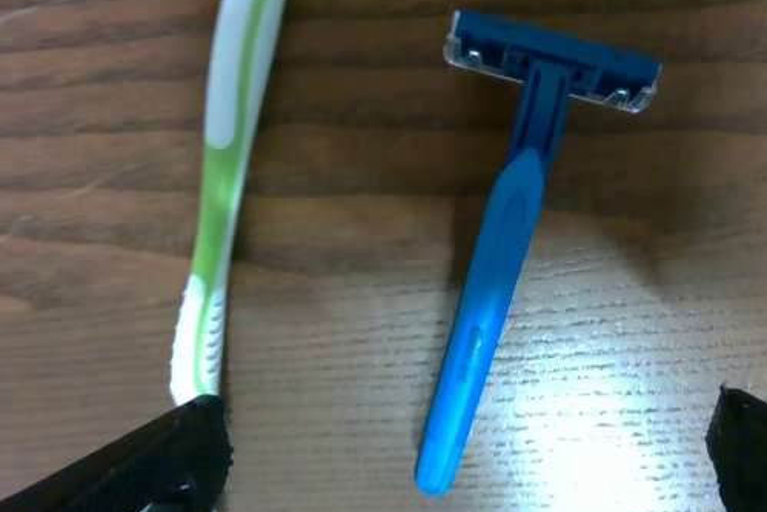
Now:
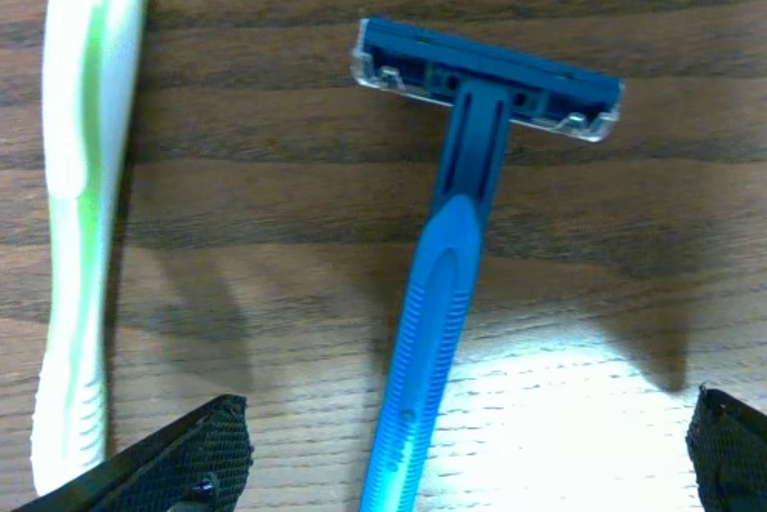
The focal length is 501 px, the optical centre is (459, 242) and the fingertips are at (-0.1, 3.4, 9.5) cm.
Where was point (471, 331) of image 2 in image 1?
[527, 273]
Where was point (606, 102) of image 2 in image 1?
[647, 78]
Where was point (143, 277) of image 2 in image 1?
[263, 221]
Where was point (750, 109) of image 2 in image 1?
out of view
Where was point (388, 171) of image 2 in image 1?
[464, 136]
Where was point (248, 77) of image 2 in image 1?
[357, 59]
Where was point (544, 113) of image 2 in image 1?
[596, 88]
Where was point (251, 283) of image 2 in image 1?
[348, 228]
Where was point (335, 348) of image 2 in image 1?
[413, 285]
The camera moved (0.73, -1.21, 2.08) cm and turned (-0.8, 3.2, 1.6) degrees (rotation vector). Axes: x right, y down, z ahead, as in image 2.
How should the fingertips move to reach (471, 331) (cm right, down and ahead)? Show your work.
In image 1: (527, 273)
Lens distortion: small
Without the rotation = (527, 273) rotated by (0.8, -3.2, -1.6) degrees = (499, 264)
Disparity in y = 264 - 331 = -67 px
Pixels from centre = 264 - 242 = 22 px
Depth = (focal length * move down - pixels from centre * move ahead) / disparity = (501 * (-1.21) - 22 * 2.08) / (-67) = (-606.21 - 45.76) / (-67) = -651.97 / (-67) = 9.7 cm
Right of the camera = (x - centre x) * depth / focal length = (471 - 459) * 9.7 / 501 = 0.2 cm
Down from the camera = (y - centre y) * depth / focal length = (331 - 242) * 9.7 / 501 = 1.7 cm
From the fingertips = (right, down, depth) - fingertips = (0.2, 1.7, 9.7) - (-0.1, 3.4, 9.5) = (0.3, -1.7, 0.2) cm
Between the fingers? maybe
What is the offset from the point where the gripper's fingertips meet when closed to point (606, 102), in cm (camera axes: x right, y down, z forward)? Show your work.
In image 1: (647, 78)
Lens distortion: small
Without the rotation = (647, 78) rotated by (0.8, -3.2, -1.6) degrees = (612, 69)
Disparity in y = 69 - 102 = -33 px
Pixels from centre = 69 - 242 = -173 px
Depth = (focal length * move down - pixels from centre * move ahead) / disparity = (501 * (-1.21) - (-173) * 2.08) / (-33) = (-606.21 - (-359.84)) / (-33) = -246.37 / (-33) = 7.5 cm
Right of the camera = (x - centre x) * depth / focal length = (606 - 459) * 7.5 / 501 = 2.2 cm
Down from the camera = (y - centre y) * depth / focal length = (102 - 242) * 7.5 / 501 = -2.1 cm
From the fingertips = (right, down, depth) - fingertips = (2.2, -2.1, 7.5) - (-0.1, 3.4, 9.5) = (2.3, -5.5, -2.0) cm
Between the fingers? no
